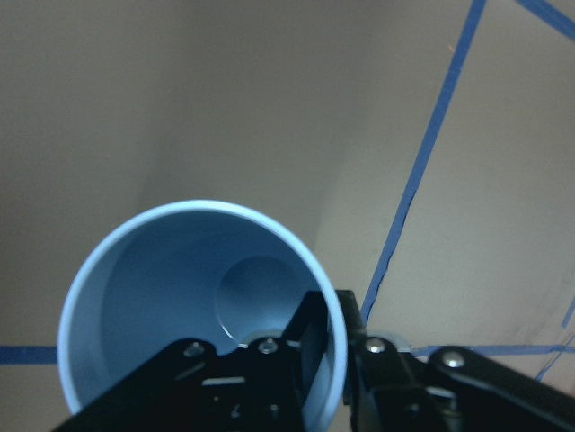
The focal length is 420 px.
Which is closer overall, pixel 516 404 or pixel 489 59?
pixel 516 404

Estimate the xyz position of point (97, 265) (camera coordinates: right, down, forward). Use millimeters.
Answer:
(-66, 17, 144)

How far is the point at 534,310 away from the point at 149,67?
0.343 meters

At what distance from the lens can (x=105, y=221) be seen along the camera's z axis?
0.186 meters

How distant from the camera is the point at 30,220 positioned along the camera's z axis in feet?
0.572

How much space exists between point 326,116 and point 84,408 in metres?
0.169

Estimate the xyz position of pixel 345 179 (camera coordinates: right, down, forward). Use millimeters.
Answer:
(31, -21, 232)

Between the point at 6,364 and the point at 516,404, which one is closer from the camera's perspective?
the point at 516,404

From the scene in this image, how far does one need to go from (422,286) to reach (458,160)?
8.7 centimetres

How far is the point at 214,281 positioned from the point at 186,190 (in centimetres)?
4.8

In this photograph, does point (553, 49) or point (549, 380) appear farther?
point (549, 380)

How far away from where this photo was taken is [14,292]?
180 millimetres

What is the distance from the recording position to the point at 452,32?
0.762 feet

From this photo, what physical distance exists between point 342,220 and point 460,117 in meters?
0.097

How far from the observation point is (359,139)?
0.228 metres

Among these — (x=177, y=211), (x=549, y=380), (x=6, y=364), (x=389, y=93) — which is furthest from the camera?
(x=549, y=380)

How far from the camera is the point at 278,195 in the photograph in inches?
8.56

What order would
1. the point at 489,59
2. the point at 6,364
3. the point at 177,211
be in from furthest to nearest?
the point at 489,59
the point at 6,364
the point at 177,211

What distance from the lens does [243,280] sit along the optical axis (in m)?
0.217

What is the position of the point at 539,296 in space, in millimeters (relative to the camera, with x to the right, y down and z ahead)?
(206, 65, 344)

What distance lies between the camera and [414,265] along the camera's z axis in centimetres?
27.4

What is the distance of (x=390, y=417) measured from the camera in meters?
0.081

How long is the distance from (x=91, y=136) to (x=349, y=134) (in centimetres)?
12.6
